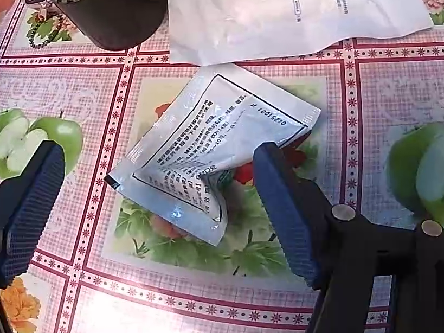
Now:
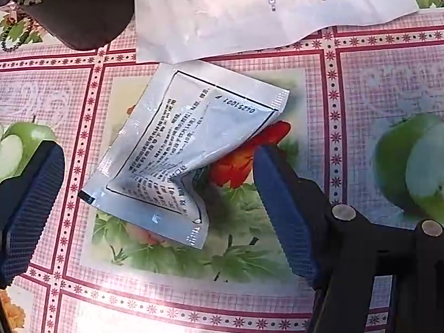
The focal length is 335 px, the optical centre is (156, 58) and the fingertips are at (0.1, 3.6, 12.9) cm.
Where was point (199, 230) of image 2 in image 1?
[218, 228]
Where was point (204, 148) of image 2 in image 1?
[234, 152]
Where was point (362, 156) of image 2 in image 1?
[377, 160]
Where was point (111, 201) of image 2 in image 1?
[139, 192]
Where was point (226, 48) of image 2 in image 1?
[254, 54]
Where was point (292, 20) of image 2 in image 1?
[316, 31]
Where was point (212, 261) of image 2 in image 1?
[232, 256]
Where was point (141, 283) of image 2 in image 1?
[161, 276]
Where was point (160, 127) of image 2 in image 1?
[194, 125]
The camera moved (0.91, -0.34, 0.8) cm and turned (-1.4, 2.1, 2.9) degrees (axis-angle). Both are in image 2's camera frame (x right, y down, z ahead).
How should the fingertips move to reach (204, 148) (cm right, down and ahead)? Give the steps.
Same point in image 1: (234, 152)
Lens distortion: too large to triangulate
Depth by eye ≈ 13.4 cm
Right of the camera = (x − centre x) × depth / focal length = (204 − 156) × 13.4 / 335 = 1.9 cm
Down from the camera = (y − centre y) × depth / focal length = (148 − 58) × 13.4 / 335 = 3.6 cm
From the fingertips = (right, down, depth) − fingertips = (1.9, 3.6, 13.4) − (0.1, 3.6, 12.9) = (1.8, 0.0, 0.5) cm
Between the fingers? yes
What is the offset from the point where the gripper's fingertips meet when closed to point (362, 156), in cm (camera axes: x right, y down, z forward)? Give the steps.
Same point in image 1: (377, 160)
Lens distortion: too large to triangulate
Depth by eye ≈ 11.3 cm
Right of the camera ≈ 8.4 cm
Down from the camera ≈ 4.0 cm
From the fingertips = (right, down, depth) − fingertips = (8.4, 4.0, 11.3) − (0.1, 3.6, 12.9) = (8.3, 0.4, -1.6) cm
Between the fingers? no
